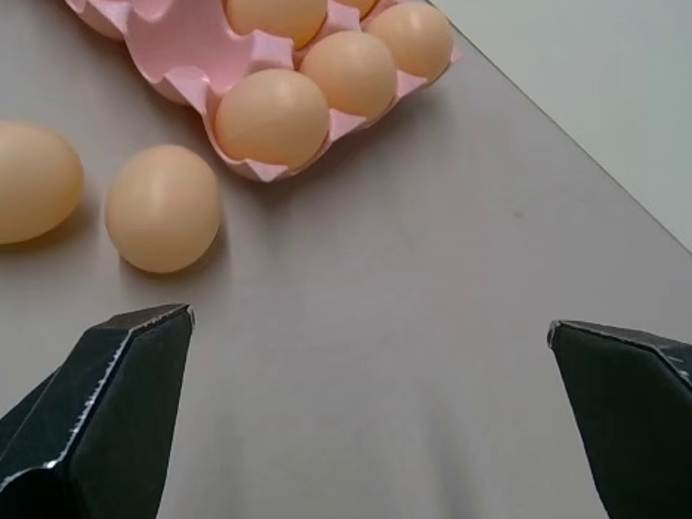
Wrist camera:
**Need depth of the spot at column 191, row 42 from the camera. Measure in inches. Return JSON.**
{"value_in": 10.1}

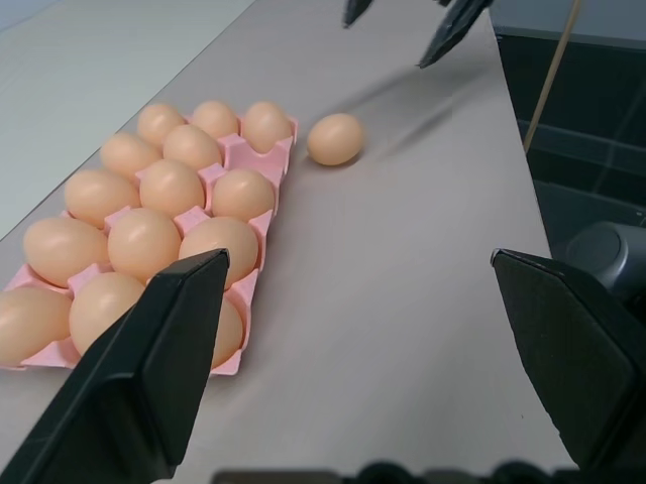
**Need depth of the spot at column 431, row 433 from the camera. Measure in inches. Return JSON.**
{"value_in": 6.9}

